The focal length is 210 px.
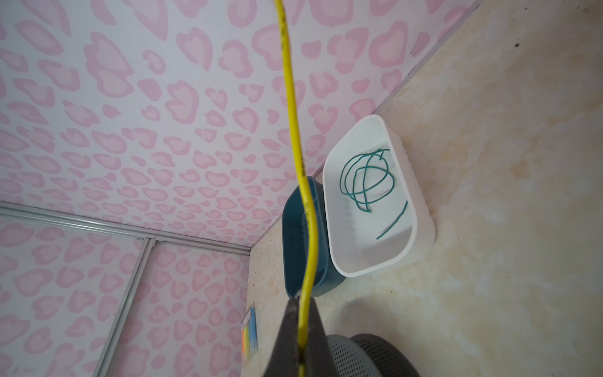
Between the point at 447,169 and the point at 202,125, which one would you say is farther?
the point at 202,125

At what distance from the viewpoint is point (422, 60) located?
1.313ft

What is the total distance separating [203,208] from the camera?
0.750 m

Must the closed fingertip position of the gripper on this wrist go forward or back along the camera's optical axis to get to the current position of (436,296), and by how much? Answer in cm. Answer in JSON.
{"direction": "forward", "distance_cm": 17.5}

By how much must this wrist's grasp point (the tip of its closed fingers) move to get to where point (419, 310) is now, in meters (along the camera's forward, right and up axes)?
(0.187, 0.161, -0.101)

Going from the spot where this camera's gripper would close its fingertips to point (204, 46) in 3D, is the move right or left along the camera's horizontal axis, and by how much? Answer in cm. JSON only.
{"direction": "left", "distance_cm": 17.1}

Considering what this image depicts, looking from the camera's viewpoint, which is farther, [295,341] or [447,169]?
[447,169]

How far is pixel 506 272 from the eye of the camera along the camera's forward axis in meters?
0.219

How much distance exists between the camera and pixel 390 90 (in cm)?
45.4

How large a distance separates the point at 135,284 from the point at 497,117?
101.0 cm

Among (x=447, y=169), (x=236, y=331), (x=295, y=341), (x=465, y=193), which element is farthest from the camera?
(x=236, y=331)

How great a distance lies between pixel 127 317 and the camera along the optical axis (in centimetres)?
69.1

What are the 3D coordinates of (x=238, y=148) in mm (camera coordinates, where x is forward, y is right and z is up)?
(558, -163, 101)

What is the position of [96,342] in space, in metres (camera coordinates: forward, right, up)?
(0.632, -0.611, -0.431)

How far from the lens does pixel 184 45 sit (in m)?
0.379

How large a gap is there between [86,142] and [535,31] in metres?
0.863

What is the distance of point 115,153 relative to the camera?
1.825ft

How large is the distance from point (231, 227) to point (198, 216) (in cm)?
13.3

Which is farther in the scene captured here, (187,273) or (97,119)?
(187,273)

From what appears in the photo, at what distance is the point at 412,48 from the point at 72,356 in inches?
44.07

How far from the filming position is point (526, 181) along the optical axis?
22.4cm

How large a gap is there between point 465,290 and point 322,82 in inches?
15.64

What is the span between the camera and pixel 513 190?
0.231 metres

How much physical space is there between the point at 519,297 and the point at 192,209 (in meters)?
0.810

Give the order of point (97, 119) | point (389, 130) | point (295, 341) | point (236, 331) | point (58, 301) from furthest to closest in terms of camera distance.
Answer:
point (236, 331)
point (58, 301)
point (97, 119)
point (389, 130)
point (295, 341)

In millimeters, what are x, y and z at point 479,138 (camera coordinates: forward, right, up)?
(273, 232, 62)

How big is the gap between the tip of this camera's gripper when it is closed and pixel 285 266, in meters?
0.418
